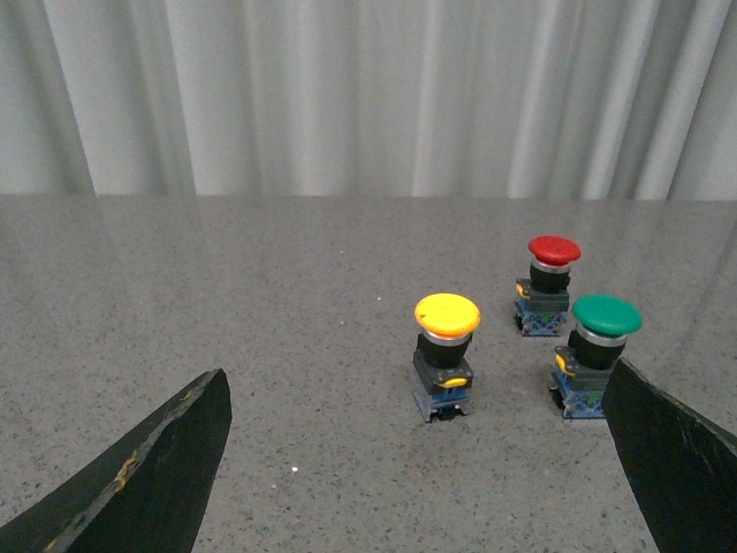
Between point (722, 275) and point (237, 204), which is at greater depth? That's point (237, 204).
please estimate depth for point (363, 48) It's roughly 608 mm from the lens.
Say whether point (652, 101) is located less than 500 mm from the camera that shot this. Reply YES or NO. NO
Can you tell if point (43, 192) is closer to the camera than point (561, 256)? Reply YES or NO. NO
